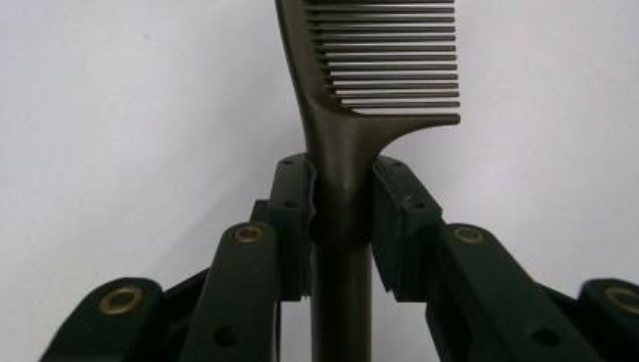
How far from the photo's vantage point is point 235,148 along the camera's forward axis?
160 millimetres

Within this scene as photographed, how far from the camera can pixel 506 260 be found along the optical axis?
2.59 inches

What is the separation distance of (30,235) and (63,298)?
0.107 ft

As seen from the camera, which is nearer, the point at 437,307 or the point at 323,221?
the point at 437,307

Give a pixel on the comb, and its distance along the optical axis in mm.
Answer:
[353,113], 98 mm

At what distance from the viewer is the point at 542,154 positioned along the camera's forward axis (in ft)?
0.539

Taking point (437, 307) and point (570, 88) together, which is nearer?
point (437, 307)

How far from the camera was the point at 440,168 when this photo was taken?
0.161 metres

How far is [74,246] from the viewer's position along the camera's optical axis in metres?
0.149

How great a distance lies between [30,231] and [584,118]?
0.268m

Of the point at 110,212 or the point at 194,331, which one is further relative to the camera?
the point at 110,212

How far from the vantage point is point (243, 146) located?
16.1cm

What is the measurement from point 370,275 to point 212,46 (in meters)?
0.137

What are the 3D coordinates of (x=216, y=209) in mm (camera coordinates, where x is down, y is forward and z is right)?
(13, 154, -47)

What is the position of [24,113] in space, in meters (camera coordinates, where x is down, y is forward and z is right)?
(-0.033, 0.161, -0.143)

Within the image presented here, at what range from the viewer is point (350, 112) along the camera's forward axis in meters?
0.098

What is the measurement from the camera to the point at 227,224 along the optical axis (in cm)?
15.3

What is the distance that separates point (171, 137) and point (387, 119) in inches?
4.33
